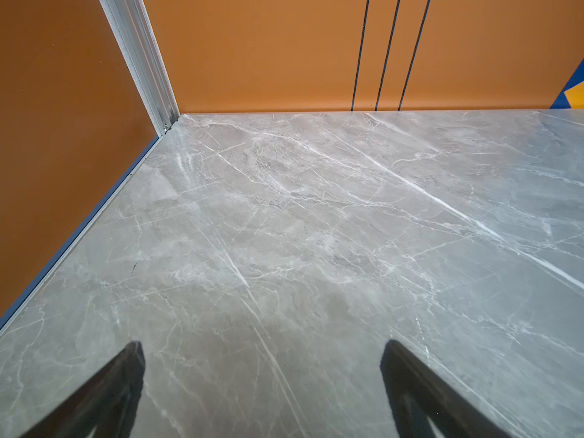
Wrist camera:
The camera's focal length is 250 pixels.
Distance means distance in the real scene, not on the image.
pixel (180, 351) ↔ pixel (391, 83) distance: 43 centimetres
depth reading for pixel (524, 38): 35 centimetres
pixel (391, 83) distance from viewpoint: 39 centimetres
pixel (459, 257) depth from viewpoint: 21 centimetres
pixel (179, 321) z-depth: 18 centimetres
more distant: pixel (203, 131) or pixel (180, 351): Pixel (203, 131)
